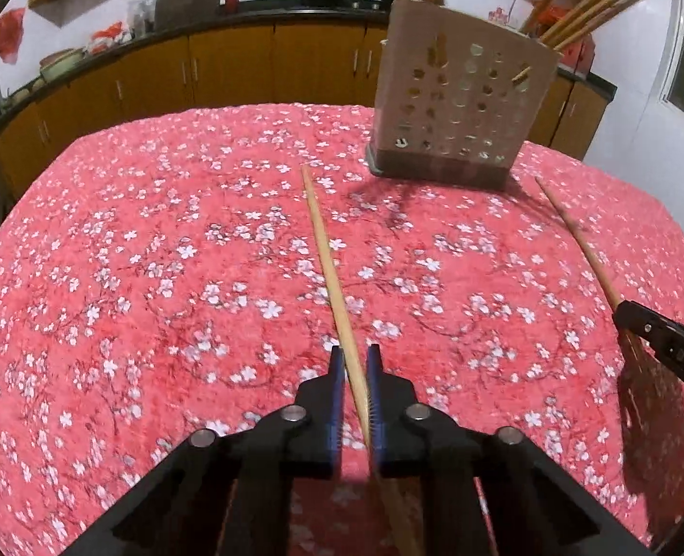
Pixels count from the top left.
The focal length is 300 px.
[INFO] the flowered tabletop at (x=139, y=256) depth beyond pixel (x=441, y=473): 102 mm
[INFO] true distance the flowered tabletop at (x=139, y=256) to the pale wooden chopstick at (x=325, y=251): 119 mm
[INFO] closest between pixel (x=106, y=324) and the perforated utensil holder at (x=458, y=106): pixel (x=106, y=324)
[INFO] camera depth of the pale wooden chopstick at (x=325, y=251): 163 mm
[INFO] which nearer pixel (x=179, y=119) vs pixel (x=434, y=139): pixel (x=434, y=139)
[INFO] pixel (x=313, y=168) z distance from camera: 227 mm
